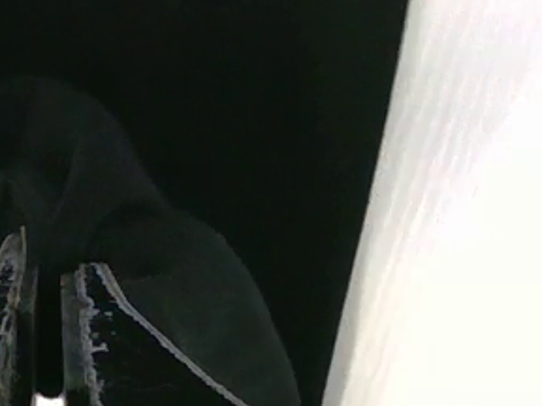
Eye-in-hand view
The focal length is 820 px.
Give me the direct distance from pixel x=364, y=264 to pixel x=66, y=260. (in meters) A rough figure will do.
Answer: 0.14m.
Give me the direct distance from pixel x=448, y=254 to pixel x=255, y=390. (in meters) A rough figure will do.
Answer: 0.07m.
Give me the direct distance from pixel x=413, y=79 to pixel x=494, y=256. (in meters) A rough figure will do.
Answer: 0.05m.
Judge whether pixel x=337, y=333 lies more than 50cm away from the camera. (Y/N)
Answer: N.
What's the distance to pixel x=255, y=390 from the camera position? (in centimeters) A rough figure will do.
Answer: 21cm.
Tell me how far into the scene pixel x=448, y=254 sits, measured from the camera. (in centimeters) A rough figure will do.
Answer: 25cm.
